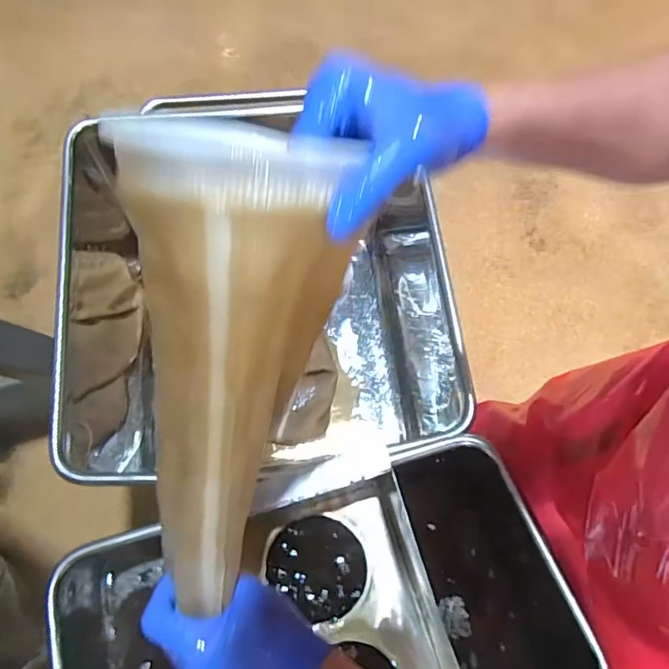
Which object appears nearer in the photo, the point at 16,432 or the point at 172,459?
the point at 172,459

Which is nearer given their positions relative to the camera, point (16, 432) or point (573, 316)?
point (16, 432)

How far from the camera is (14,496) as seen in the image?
1.474 meters

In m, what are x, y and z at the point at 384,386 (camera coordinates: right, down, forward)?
(0.135, 0.142, 1.386)

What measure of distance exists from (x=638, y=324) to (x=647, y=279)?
0.226 metres

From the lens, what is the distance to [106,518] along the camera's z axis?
1589 millimetres

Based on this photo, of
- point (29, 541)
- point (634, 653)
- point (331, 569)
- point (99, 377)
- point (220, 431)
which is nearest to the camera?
point (220, 431)

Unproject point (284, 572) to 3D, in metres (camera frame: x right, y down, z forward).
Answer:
(-0.085, 0.407, 0.874)

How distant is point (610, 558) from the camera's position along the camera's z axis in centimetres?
49.8

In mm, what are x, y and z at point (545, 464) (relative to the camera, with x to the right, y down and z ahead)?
(306, 188, 740)

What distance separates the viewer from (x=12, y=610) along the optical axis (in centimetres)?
123.5

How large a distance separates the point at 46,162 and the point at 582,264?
1.956 metres

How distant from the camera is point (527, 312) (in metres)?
1.786

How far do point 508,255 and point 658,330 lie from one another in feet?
1.904

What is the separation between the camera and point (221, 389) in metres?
0.315

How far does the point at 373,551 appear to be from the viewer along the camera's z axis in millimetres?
914

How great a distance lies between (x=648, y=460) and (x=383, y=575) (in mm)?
569

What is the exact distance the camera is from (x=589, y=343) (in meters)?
1.784

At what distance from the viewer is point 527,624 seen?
88.5cm

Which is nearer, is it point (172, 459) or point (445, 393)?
point (172, 459)

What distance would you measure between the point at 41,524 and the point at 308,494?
1147mm

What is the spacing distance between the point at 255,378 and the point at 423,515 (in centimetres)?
72.3

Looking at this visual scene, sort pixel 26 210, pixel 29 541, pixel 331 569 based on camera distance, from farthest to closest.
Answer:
pixel 26 210 > pixel 29 541 > pixel 331 569
